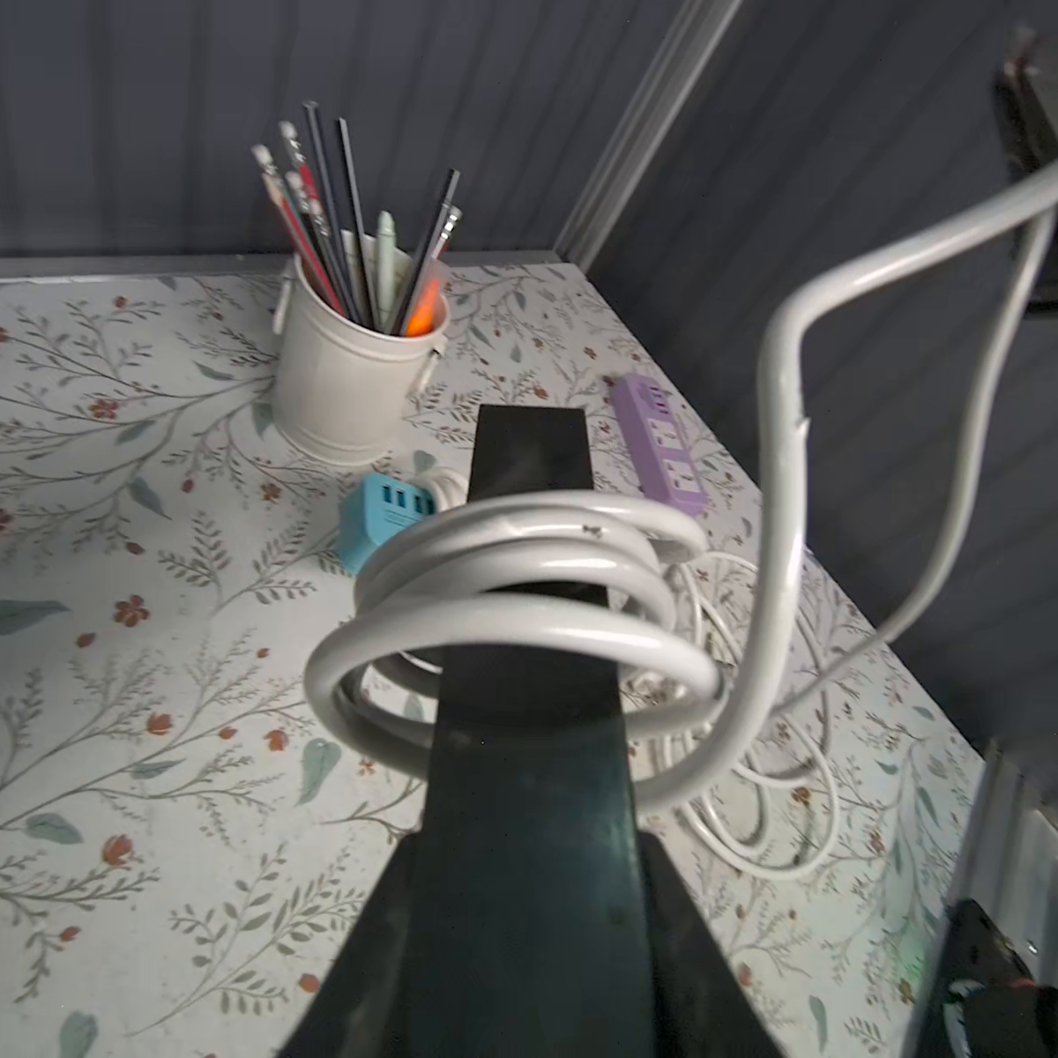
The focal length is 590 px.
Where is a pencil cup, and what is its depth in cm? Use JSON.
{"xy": [351, 372], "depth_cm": 36.6}
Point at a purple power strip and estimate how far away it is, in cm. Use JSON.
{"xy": [662, 460], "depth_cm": 56.5}
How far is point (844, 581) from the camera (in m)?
0.687
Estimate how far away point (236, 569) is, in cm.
35.1
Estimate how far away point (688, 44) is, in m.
0.622
